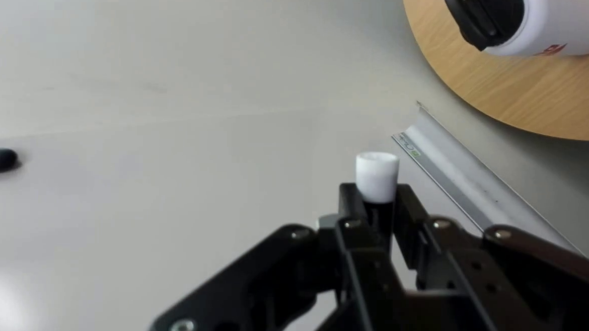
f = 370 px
**Pixel (21, 166) and pixel (59, 41): which of them is farther from the lens?**
Of pixel (21, 166) and pixel (59, 41), the camera is farther from pixel (59, 41).

**distance from camera to pixel (427, 18)?**
Pixel (427, 18) sits 76.1cm from the camera.

**Please report the distance between the lens and pixel (456, 272).**
From the lens, pixel (456, 272) is about 9.4cm away.

**I need the actual distance from pixel (125, 185) to pixel (149, 197), not the on-screen one.**
The Euclidean distance from pixel (125, 185) to pixel (149, 197) measures 2.8cm.

**What's the distance from my viewpoint to pixel (139, 220)?**
Pixel (139, 220) appears at a camera distance of 35.4cm.

**What's the distance to pixel (149, 197) from the camera position?**
The depth of pixel (149, 197) is 37.6cm.

**What distance is pixel (125, 185) from the camera at?**
From where the picture was taken, pixel (125, 185) is about 38.0cm away.

